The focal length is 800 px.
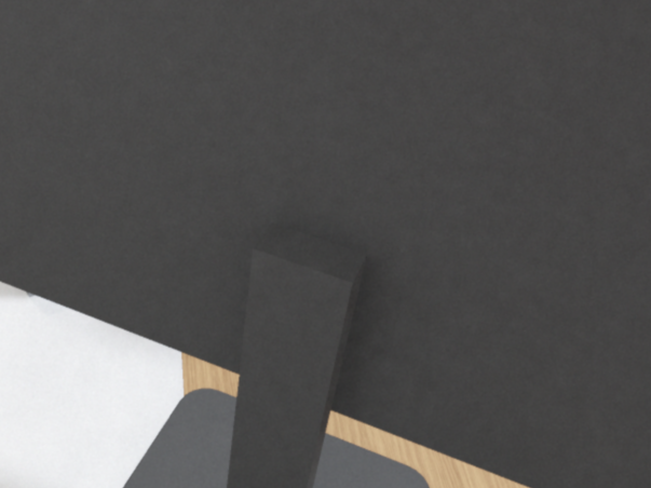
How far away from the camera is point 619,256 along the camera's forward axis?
37.6 cm

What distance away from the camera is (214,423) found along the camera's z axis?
2.142 ft

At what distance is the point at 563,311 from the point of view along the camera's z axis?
0.404 m

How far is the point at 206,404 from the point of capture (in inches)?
26.25

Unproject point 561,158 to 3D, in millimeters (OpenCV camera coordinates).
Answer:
(103, -38, 357)

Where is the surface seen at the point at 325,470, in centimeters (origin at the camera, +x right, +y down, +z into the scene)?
(0.0, 18.0, 63.5)

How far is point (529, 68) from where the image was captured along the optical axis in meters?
0.339

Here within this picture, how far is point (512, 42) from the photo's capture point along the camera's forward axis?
0.335 metres

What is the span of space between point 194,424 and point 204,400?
27mm

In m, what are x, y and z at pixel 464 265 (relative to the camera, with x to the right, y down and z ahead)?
(0.070, 0.011, 0.408)

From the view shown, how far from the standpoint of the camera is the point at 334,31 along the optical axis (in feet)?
1.174

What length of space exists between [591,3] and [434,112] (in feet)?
0.261

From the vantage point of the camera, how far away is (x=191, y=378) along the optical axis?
27.49 inches

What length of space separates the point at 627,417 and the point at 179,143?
0.910 ft

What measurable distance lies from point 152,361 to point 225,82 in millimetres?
381

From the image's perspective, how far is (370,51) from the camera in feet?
1.173
